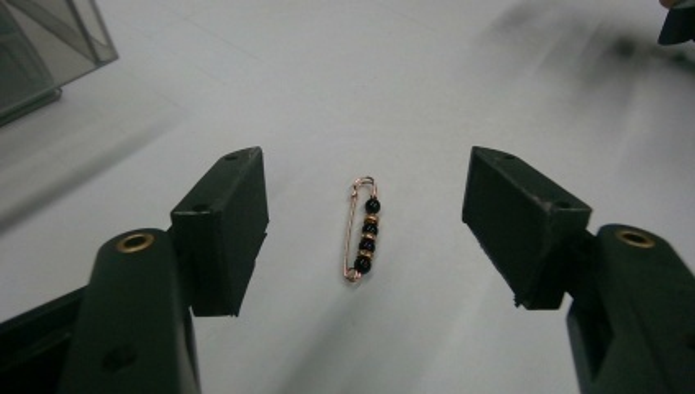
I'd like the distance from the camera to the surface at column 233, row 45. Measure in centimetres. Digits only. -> 23.0
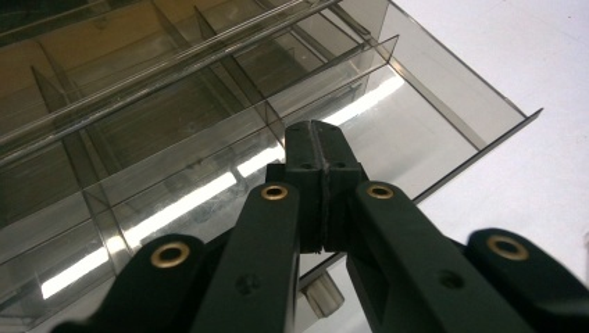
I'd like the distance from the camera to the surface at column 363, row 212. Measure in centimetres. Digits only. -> 7.4
